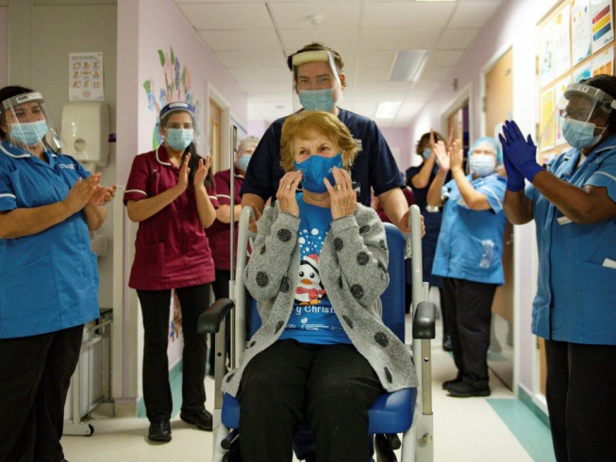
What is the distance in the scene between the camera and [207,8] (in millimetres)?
3941

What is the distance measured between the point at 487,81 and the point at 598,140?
2638 millimetres

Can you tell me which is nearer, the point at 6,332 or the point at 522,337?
the point at 6,332

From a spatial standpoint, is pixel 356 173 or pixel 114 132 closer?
pixel 356 173

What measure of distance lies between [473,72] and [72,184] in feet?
12.1

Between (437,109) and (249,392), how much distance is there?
5912 mm

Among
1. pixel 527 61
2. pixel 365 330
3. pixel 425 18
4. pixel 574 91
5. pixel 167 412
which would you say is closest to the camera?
pixel 365 330

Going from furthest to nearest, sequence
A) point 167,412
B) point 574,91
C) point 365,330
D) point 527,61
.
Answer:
point 527,61, point 167,412, point 574,91, point 365,330

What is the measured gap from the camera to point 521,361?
3316 mm

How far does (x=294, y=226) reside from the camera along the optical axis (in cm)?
155

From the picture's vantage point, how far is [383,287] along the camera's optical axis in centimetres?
152

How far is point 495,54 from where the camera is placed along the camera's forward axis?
156 inches

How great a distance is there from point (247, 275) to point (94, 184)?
31.8 inches

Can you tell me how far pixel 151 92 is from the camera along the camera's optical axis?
334 centimetres

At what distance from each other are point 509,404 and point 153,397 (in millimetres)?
1962

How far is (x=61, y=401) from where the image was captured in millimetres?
2158

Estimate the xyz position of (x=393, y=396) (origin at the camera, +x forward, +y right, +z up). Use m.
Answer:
(1.40, 0.21, -0.41)

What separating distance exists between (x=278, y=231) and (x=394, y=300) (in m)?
0.43

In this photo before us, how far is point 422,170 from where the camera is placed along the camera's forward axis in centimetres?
424

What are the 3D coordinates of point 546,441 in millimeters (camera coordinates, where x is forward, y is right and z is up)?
(2637, 1123, -992)

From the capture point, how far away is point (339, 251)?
4.96ft

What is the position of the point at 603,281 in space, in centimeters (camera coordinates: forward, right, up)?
(170, 90, -15)

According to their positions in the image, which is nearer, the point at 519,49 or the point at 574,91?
the point at 574,91
